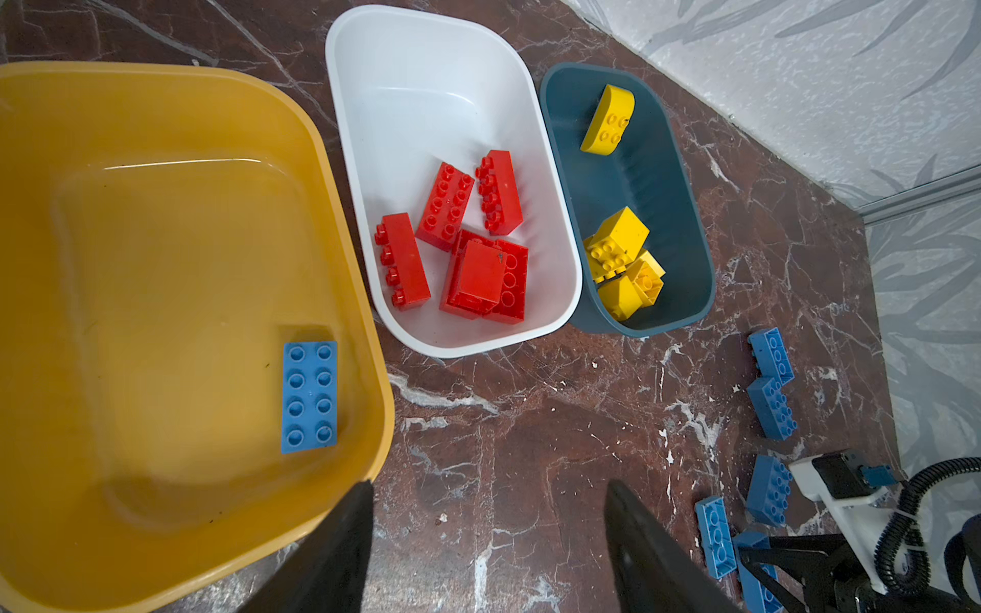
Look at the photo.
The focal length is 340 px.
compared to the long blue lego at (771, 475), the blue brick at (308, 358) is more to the left in this shot.
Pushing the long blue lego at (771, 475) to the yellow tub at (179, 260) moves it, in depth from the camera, closer
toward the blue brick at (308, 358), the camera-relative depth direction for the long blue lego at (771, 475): closer
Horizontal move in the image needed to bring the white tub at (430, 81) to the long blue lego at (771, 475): right.
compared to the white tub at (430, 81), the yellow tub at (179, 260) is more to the left in this shot.
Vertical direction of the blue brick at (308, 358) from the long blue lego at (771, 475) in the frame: up
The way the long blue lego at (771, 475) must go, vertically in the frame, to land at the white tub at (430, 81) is up.
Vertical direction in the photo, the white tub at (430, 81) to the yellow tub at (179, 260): down.
